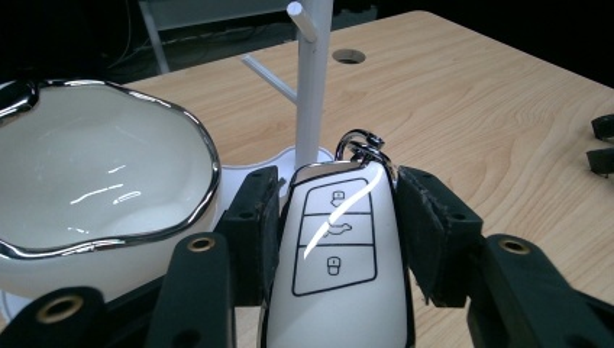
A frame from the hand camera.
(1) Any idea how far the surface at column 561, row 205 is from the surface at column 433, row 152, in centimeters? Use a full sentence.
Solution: The distance separating the surface at column 561, row 205 and the surface at column 433, row 152 is roughly 11.8 centimetres.
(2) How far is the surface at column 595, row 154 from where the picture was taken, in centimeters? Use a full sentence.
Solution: Relative to the camera, the surface at column 595, row 154 sits at a depth of 29.6 centimetres.
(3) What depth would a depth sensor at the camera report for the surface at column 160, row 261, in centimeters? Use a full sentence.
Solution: The surface at column 160, row 261 lies at roughly 16.6 centimetres from the camera.
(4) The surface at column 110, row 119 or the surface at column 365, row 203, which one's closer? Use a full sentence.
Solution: Of the two, the surface at column 365, row 203 and the surface at column 110, row 119, the one nearest the camera is the surface at column 365, row 203.
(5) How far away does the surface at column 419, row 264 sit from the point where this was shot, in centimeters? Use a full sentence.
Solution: The camera is separated from the surface at column 419, row 264 by 8.7 centimetres.
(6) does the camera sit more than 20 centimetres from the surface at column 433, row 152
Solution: yes
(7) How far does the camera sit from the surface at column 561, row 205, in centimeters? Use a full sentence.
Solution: The surface at column 561, row 205 is at a depth of 27.9 centimetres.
